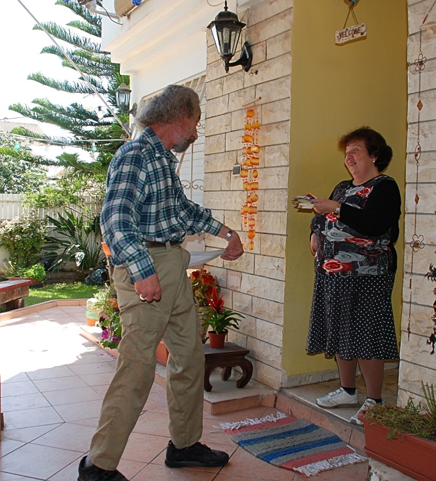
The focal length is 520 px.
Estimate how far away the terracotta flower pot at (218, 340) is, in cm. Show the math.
Opposite edges: (208, 334), (226, 334)
Actual span ≈ 12.9 cm
Span in the image = 226 - 208 = 18 px
Depth = focal length × actual span / span in the image = 520 × 12.9 / 18 = 372.7 cm
